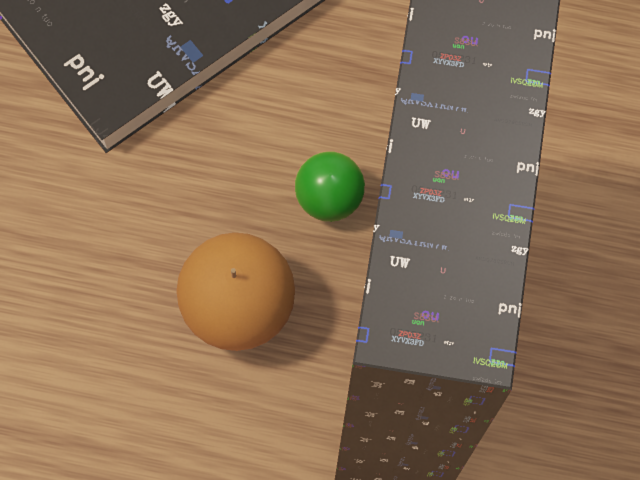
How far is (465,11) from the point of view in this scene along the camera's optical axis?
0.574 metres

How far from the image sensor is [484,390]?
0.538 meters

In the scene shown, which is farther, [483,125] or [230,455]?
[230,455]

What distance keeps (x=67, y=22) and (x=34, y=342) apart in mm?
189

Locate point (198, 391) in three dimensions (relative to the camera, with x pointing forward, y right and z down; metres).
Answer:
(0.852, -0.068, 0.084)

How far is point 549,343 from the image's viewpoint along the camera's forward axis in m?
0.864

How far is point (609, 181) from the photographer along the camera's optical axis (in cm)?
89.5

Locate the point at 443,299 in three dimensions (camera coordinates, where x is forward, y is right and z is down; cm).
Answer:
(54.0, 4.3, 2.1)

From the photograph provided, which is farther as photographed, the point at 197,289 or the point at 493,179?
the point at 197,289

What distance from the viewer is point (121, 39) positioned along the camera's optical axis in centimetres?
89.4

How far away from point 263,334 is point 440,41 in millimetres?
291

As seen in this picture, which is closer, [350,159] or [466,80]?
[466,80]

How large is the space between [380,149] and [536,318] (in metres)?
0.134

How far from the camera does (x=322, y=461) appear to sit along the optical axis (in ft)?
2.760

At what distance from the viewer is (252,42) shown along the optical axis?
2.985 ft

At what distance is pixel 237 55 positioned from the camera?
91.1 cm

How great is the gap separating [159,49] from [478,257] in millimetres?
397
